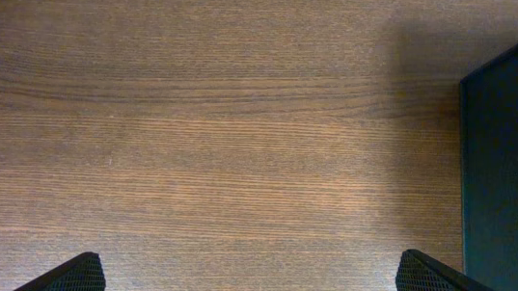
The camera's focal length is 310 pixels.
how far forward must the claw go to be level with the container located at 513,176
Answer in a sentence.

Along the tool axis, the container located at 513,176 sits beyond the tool tip by 0.106 m.

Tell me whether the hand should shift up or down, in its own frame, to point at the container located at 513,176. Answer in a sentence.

To aim directly at the container located at 513,176, the end effector must shift, in its own frame, down.

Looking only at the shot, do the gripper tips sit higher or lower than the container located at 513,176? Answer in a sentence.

In the shot, the gripper tips appear lower than the container located at 513,176.

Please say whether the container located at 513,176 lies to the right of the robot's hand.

yes

